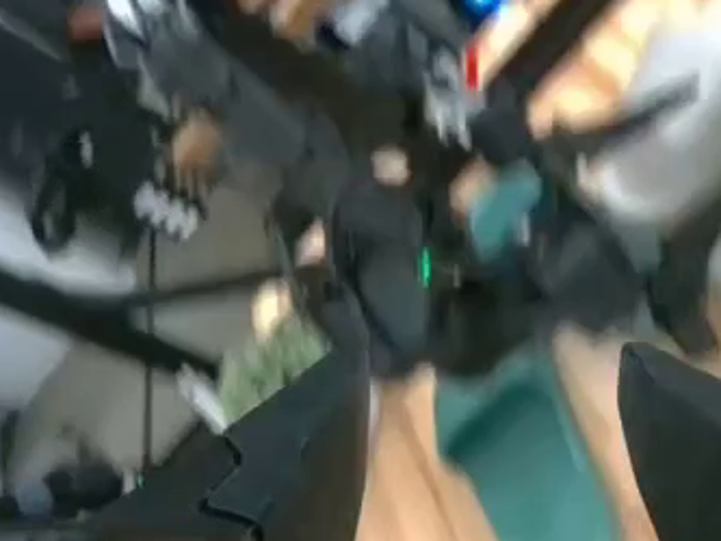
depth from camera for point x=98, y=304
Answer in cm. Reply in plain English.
The camera is separated from point x=98, y=304 by 75.7 centimetres.
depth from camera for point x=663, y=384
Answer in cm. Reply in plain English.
The camera is separated from point x=663, y=384 by 8.7 centimetres.
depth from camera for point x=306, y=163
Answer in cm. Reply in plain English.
The camera is separated from point x=306, y=163 by 42.2 centimetres.
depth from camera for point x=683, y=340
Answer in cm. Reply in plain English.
The camera is separated from point x=683, y=340 by 36.0 centimetres.
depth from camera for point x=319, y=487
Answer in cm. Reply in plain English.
The camera is separated from point x=319, y=487 by 7.4 centimetres.
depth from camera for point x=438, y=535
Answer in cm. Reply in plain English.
The camera is separated from point x=438, y=535 by 56.1 centimetres.
